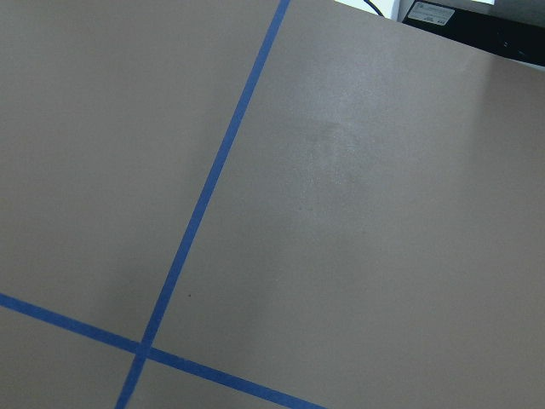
**Question:** Can you tell how far the point at [543, 391] is from the camera in centimeters? Digits only.
**Answer:** 36

**Question:** Using depth, how far is the point at [316, 57] from the point at [427, 95] in centimeters? Digits only.
**Answer:** 12

**Question:** depth check: the point at [427, 95] beyond the point at [464, 41]?
**Answer:** no

**Question:** Less than 30 centimetres from the camera: is that where the point at [250, 156] is?
**Answer:** no

**Question:** Work out how far the point at [444, 262] is from the camera's viewpoint. In centimeters, please. Digits only.
**Answer:** 38

**Question:** Camera distance of the point at [316, 57] in centimeters? Digits only.
**Answer:** 42

**Question:** What is the distance between the point at [464, 41] and the point at [444, 262], measured point to point in centimeters? Digits only.
**Answer:** 32

